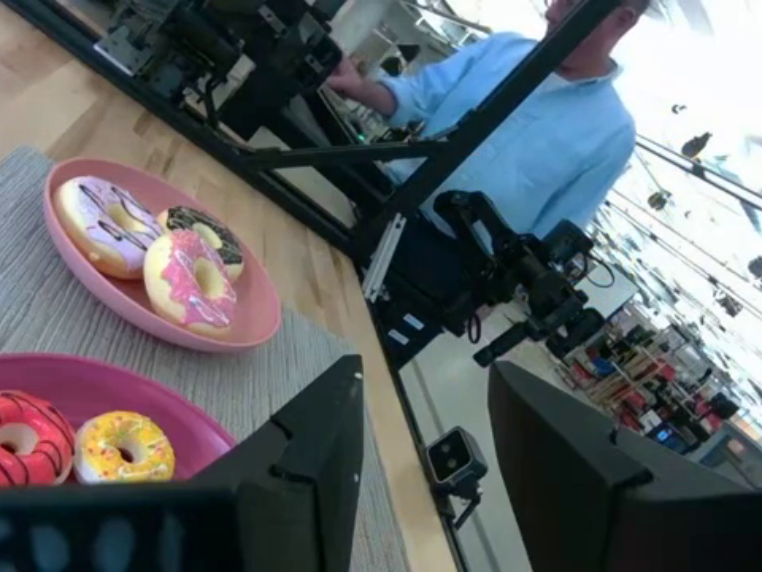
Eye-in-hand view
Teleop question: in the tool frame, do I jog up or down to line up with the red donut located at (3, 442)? To aim directly at the red donut located at (3, 442), the end effector must shift, in its own frame, down.
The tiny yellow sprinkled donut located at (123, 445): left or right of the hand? Left, I think.
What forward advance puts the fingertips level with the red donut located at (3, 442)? 79 millimeters ahead.
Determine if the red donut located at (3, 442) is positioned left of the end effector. yes
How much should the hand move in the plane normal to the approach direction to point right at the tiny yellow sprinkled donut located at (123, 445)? It's 141 millimeters to the left and 102 millimeters down.
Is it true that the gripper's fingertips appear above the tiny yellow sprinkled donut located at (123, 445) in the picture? Yes.
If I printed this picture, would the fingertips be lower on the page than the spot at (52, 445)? No.
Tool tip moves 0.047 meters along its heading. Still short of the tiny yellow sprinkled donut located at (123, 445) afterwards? yes
